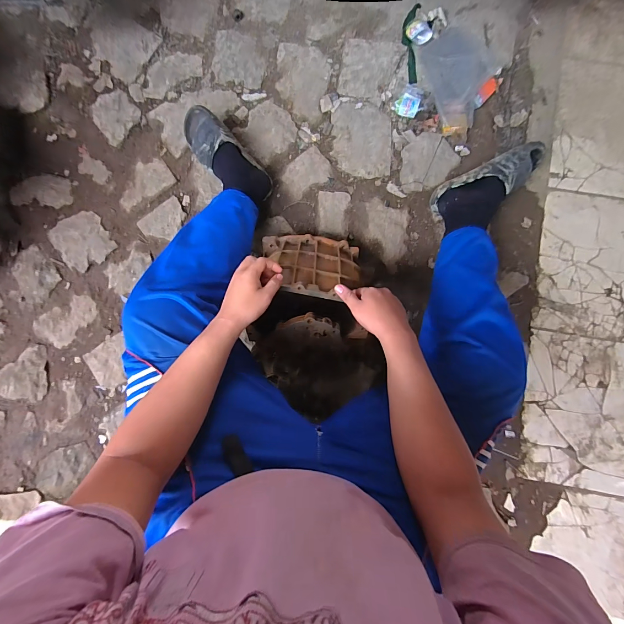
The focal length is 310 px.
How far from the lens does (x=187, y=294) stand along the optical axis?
56.7 cm

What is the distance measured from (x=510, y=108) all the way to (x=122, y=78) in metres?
1.169

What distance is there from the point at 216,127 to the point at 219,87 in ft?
0.819

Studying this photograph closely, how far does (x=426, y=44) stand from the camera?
896mm

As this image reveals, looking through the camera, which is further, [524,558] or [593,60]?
[593,60]

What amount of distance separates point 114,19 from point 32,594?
1400 millimetres

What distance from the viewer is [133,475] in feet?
1.240

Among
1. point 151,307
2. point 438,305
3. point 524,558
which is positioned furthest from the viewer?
point 438,305

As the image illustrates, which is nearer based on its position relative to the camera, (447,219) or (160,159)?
(447,219)

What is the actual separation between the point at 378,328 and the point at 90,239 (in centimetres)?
91.4

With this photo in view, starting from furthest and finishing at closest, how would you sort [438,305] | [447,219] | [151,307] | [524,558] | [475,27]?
1. [475,27]
2. [447,219]
3. [438,305]
4. [151,307]
5. [524,558]

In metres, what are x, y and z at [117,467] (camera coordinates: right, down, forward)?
(-0.235, 0.188, 0.372)

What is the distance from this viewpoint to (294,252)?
716 millimetres

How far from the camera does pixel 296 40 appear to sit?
94.5 cm

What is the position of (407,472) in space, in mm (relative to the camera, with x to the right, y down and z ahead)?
(140, 237, 454)

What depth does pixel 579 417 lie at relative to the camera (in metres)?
0.832

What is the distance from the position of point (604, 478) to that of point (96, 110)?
1.804 meters

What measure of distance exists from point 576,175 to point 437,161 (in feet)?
1.250

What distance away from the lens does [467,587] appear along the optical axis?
0.292 m

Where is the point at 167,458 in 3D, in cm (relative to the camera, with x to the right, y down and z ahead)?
(-19.5, 19.8, 41.6)

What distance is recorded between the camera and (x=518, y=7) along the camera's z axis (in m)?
0.882

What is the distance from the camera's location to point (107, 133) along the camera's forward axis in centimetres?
95.4

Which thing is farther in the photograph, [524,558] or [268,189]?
[268,189]
